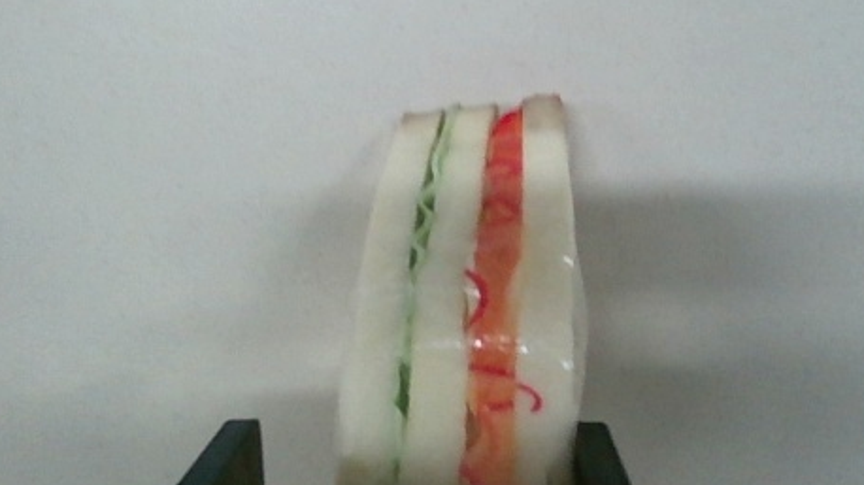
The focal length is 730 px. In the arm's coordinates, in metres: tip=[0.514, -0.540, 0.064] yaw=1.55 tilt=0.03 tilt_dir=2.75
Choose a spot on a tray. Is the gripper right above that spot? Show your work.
Tray: at (157, 19)
Where the gripper would land: (420, 448)
Error right in the image ~ -0.074 m
Error up in the image ~ 0.101 m
Image right, in the arm's axes = (cos(yaw), sin(yaw)) = (cos(1.55), sin(1.55)) = (0.021, 1.000)
Image up, in the arm's axes = (-sin(yaw), cos(yaw)) = (-1.000, 0.021)
Move = error right * image right + error up * image up = -0.074 * (0.021, 1.000) + 0.101 * (-1.000, 0.021) = (-0.103, -0.072) m
New position = tip + move = (0.514, -0.540) + (-0.103, -0.072) = (0.411, -0.612) m
Length of the move = sqrt((-0.103)**2 + (-0.072)**2) = 0.126 m
Lined up (within 0.02 m)? 0.126 >= 0.02, so no
